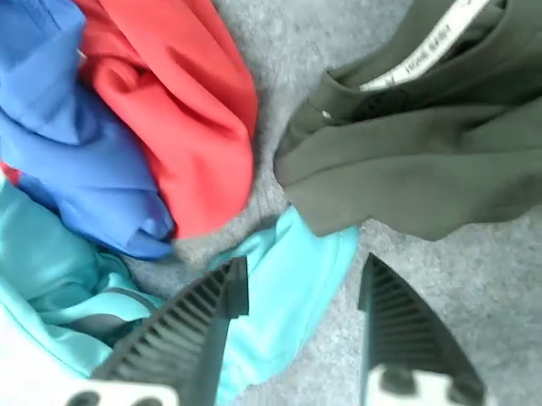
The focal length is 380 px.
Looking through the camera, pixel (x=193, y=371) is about eight centimetres away.
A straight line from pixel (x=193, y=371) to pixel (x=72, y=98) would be twelve centimetres long.
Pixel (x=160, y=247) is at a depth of nineteen centimetres.
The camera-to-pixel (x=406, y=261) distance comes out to twenty-three centimetres.
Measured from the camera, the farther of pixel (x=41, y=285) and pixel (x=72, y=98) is pixel (x=41, y=285).
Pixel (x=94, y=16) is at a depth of sixteen centimetres.
